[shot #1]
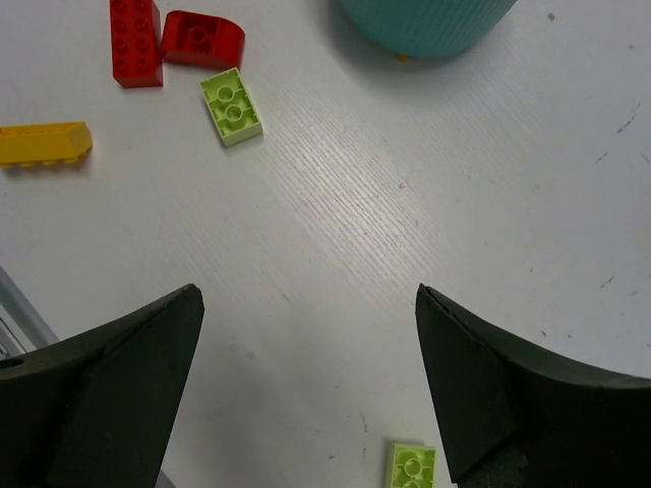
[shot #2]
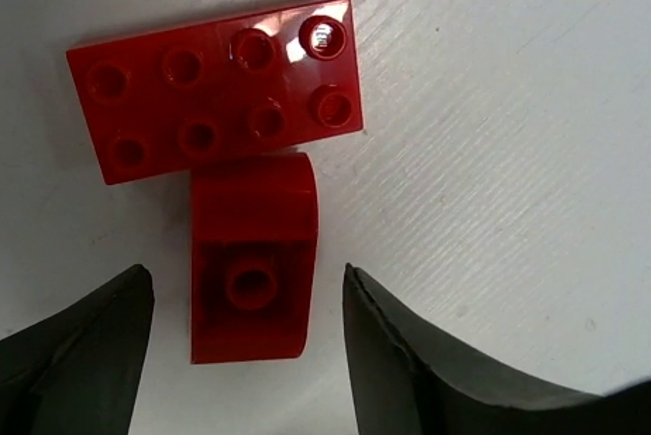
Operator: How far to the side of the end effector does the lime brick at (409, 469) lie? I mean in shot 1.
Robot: 6.9 centimeters right
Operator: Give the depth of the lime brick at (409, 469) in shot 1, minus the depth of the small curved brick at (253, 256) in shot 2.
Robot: 15.5 centimeters
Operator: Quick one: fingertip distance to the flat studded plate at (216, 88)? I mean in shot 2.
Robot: 5.2 centimeters
